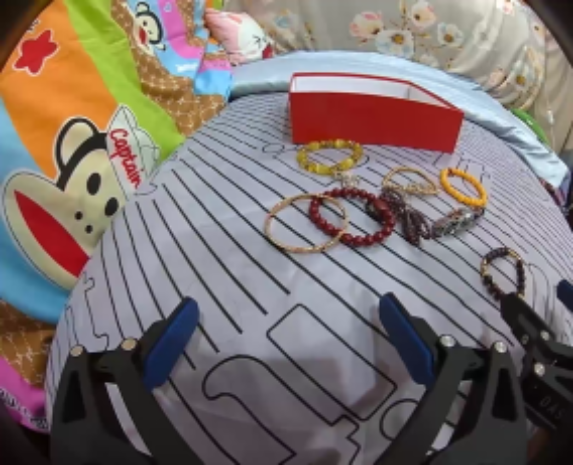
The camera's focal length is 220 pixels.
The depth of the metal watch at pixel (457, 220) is 14.6 cm.
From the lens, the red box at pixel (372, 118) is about 21.2 cm away.
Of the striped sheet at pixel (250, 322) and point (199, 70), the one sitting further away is point (199, 70).
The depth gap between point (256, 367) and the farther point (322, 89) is 23.6 cm.
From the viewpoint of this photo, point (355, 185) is 18.9 cm away.
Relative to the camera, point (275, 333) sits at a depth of 11.4 cm.
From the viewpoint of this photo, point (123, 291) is 13.2 cm away.
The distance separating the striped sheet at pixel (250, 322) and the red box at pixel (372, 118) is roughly 23.6 cm.
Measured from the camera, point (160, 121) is 27.7 cm away.
